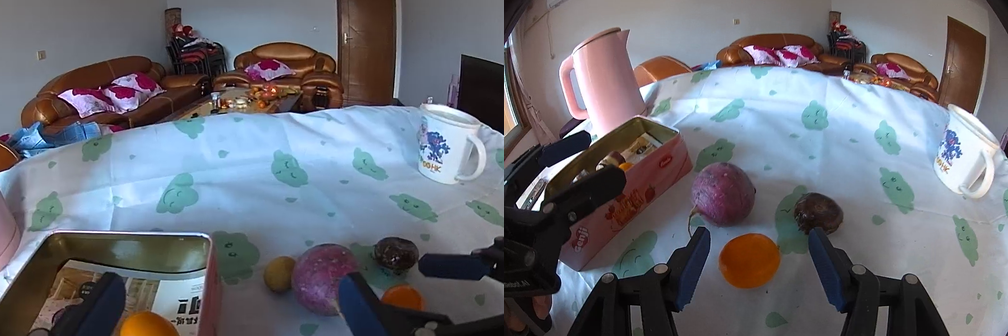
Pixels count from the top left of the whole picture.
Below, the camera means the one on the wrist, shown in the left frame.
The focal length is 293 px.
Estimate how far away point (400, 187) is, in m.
0.332
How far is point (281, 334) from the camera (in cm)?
18.1
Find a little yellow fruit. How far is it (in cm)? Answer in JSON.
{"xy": [279, 273], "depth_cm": 20.7}
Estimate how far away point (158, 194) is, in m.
0.345
